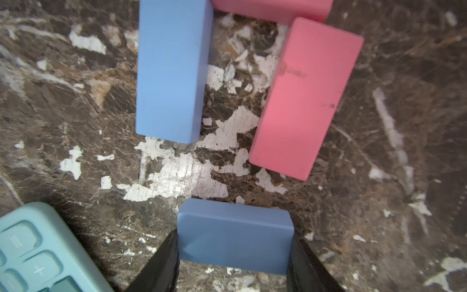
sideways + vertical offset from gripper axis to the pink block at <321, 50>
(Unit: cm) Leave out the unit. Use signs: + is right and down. (+3.6, -9.1)
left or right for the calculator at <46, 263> left
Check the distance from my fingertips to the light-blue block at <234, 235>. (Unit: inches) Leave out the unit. 0.5
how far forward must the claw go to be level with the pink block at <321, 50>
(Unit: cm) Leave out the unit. 1.3
